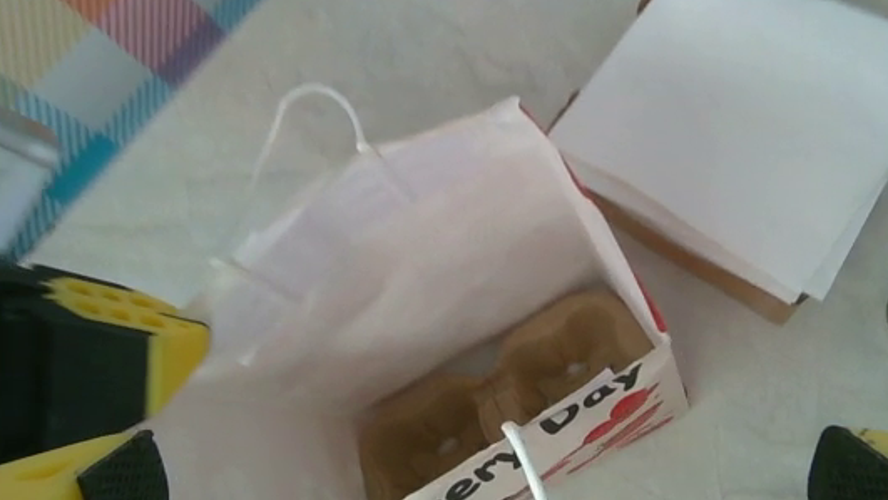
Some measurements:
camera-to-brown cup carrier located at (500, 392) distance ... 44.7 cm.
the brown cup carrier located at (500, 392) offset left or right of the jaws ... Right by 1.4 cm.
